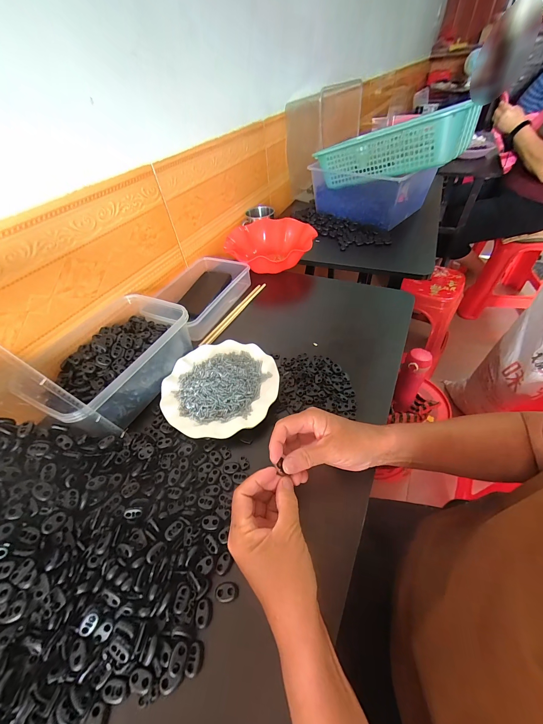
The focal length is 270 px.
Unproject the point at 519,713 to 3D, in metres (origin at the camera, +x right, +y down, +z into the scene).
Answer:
(0.152, 0.216, 0.166)

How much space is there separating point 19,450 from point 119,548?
0.160 m

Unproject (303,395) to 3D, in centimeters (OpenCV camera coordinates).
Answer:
(5.0, 5.2, 42.3)

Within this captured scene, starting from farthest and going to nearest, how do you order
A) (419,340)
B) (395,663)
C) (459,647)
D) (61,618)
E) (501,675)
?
(419,340), (395,663), (61,618), (459,647), (501,675)

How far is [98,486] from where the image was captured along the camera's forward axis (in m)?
0.317

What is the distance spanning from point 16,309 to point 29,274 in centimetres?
5.2

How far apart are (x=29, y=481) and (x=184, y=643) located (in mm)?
225

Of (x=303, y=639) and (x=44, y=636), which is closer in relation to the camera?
(x=303, y=639)

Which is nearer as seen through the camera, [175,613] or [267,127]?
[175,613]

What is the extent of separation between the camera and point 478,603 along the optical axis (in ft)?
0.758

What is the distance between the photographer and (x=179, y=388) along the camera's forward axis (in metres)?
0.445

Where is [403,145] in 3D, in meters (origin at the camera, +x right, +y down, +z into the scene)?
(0.298, -0.488, 0.610)

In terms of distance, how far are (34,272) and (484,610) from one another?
2.080ft

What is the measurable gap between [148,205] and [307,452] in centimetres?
53.7

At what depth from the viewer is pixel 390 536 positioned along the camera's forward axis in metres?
0.445

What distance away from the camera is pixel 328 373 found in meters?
0.446

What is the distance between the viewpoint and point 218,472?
355 millimetres

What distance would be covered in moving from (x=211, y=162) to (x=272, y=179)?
328 millimetres

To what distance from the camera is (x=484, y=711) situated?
0.604ft

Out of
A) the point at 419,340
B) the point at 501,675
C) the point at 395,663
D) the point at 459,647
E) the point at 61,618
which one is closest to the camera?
the point at 501,675

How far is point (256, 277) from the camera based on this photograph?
661mm

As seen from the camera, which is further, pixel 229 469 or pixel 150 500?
pixel 229 469

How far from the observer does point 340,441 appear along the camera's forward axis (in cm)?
28.3
